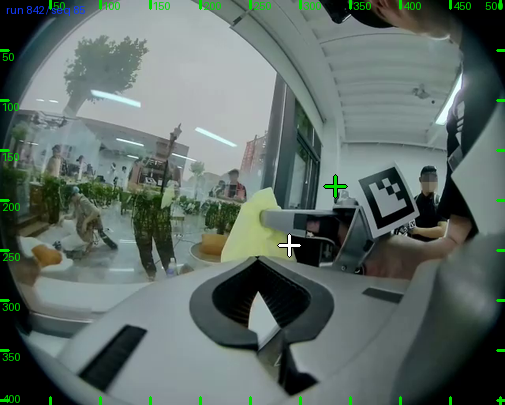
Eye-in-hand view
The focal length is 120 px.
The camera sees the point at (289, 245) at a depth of 0.17 m.
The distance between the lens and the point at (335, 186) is 1.51 m.
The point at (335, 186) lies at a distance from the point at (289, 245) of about 1.77 m.
